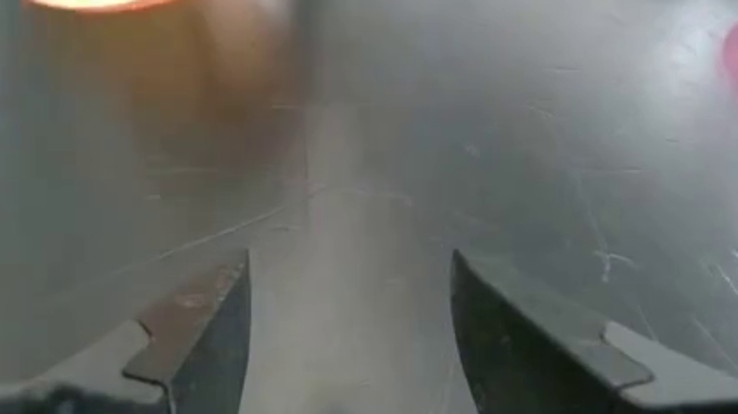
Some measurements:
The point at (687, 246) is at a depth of 8.4 inches.
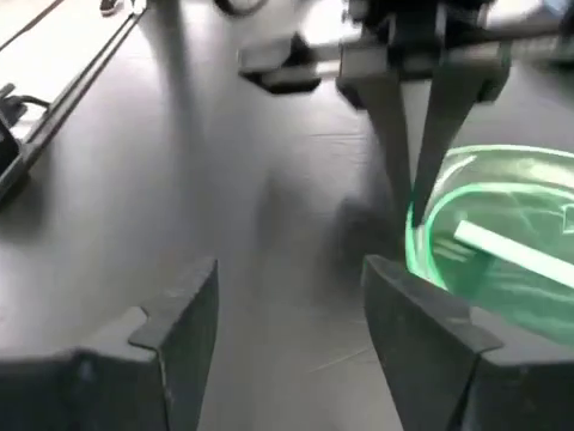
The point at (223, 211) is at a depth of 9.0 inches.
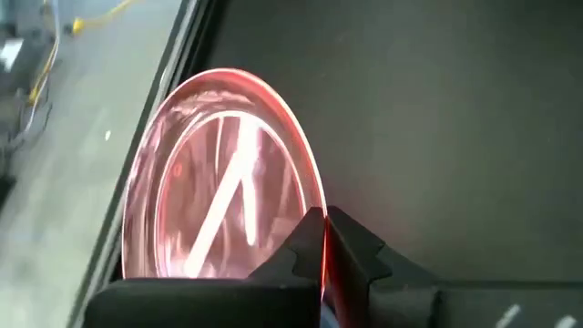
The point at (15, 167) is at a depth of 79.4 inches.
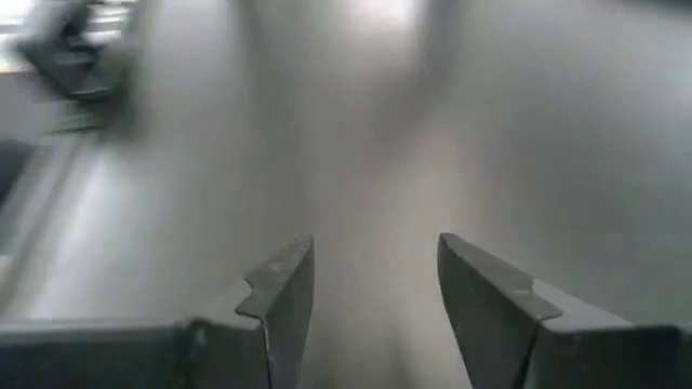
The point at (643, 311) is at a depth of 6.5 inches.
